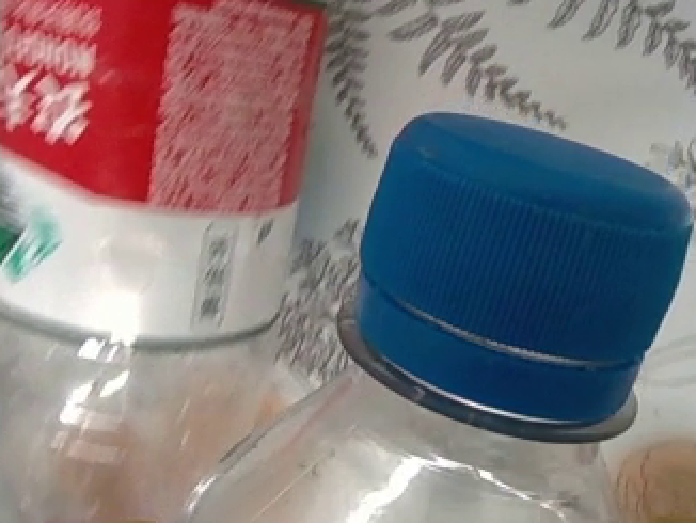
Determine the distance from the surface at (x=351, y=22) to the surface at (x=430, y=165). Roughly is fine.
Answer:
13 cm
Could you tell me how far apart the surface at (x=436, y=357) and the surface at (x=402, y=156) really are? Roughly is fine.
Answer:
2 cm
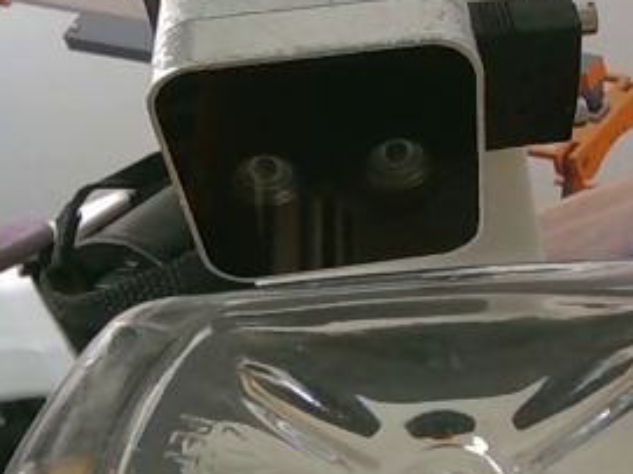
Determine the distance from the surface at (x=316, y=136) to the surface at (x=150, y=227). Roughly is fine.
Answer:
16 cm
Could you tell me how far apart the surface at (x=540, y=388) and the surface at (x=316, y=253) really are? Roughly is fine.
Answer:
8 cm
